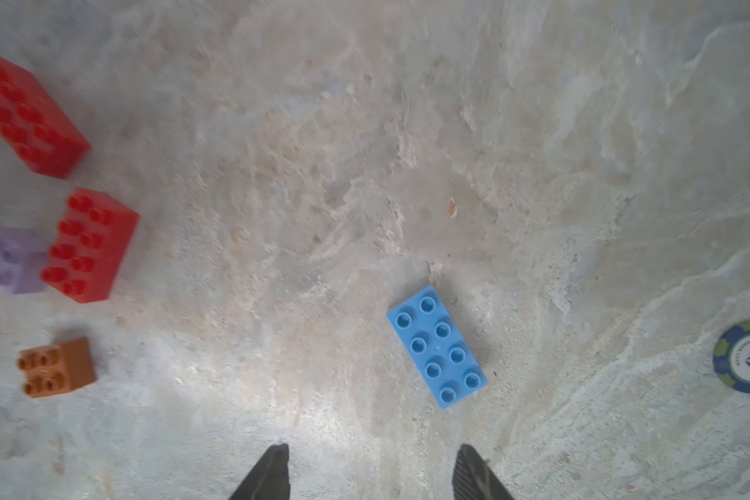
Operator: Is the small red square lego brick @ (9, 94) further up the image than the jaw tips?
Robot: Yes.
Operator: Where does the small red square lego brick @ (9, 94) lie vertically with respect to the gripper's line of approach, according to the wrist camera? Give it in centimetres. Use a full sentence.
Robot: The tool-frame vertical offset from the gripper line to the small red square lego brick @ (9, 94) comes out to 9.8 centimetres up.
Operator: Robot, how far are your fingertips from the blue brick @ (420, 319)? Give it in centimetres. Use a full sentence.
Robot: The straight-line distance between the gripper tips and the blue brick @ (420, 319) is 10.0 centimetres.
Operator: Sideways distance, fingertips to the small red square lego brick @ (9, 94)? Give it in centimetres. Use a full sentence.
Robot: Taken left-right from the claw, the small red square lego brick @ (9, 94) is located 22.7 centimetres left.
